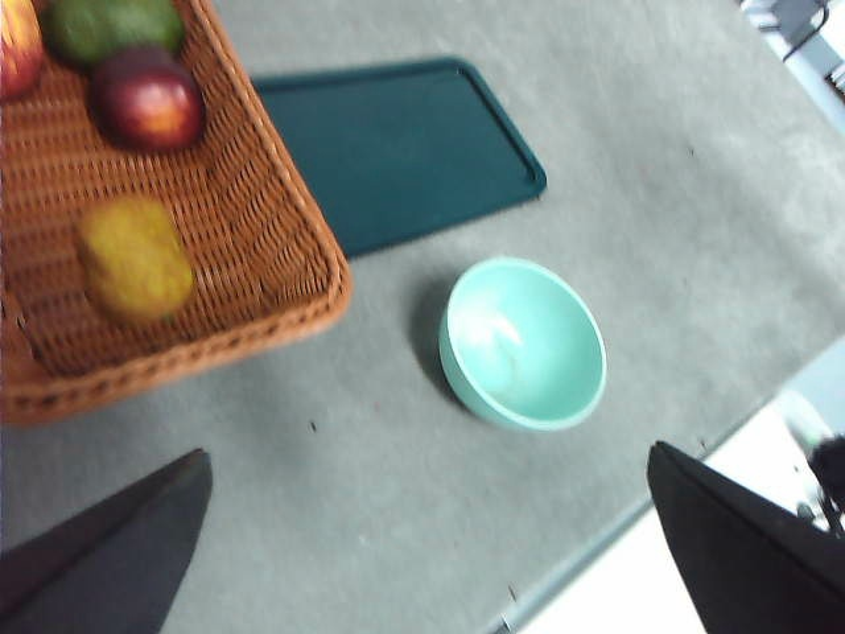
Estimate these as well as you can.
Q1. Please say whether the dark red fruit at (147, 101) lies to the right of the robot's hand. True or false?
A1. false

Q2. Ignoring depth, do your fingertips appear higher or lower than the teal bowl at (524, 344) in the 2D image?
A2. The fingertips are lower in the 2D image.

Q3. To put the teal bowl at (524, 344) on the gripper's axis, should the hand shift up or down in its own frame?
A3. In the gripper frame, pointing straight at the teal bowl at (524, 344) requires the gripper to move down.

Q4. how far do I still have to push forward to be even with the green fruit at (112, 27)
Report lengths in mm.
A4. Close to 298 millimeters.

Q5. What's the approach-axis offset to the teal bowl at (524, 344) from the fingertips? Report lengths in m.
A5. 0.318 meters along the approach axis.

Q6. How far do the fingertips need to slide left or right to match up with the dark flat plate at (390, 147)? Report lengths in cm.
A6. That's 3.6 centimeters to the left.

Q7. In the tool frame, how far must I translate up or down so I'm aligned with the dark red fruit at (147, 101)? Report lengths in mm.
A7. It's 66 millimeters up.

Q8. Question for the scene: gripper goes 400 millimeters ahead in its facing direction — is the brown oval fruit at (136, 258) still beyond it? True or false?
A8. false

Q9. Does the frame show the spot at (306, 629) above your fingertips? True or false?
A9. False.

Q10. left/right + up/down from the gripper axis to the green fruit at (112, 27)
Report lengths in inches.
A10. Shift 7.7 inches to the left and 4.3 inches up.

